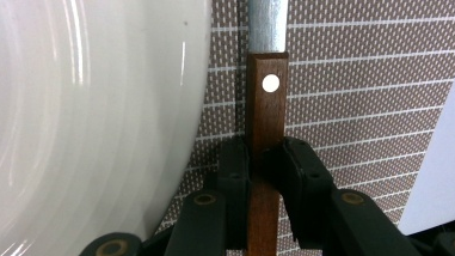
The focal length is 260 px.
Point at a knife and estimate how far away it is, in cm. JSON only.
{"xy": [268, 56], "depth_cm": 7.4}
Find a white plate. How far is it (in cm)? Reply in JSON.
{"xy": [98, 62], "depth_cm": 5.3}
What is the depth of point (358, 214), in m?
0.06
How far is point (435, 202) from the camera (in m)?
0.16
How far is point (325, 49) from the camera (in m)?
0.10
